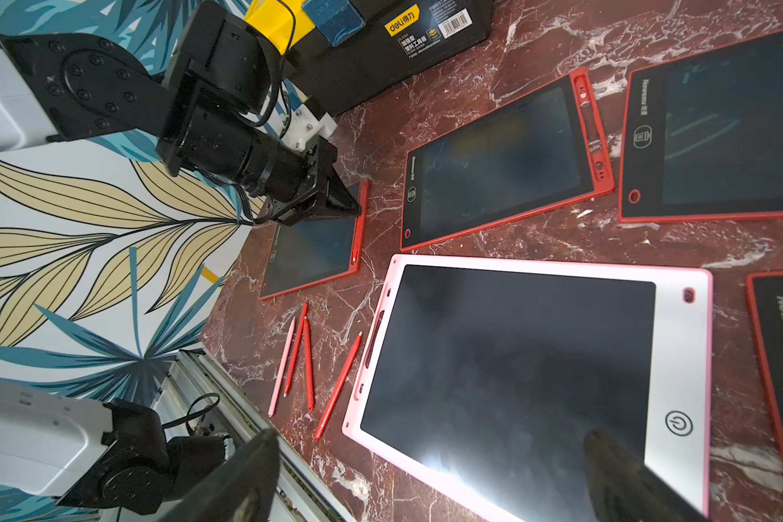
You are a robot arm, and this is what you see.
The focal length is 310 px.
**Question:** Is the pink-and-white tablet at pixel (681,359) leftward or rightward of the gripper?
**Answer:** Right.

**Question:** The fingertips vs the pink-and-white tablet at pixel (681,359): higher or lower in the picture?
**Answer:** Lower.

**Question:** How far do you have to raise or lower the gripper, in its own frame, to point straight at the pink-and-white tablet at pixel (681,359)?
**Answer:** Down: 1.8 inches.

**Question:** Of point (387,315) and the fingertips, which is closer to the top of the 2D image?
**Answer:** Point (387,315).

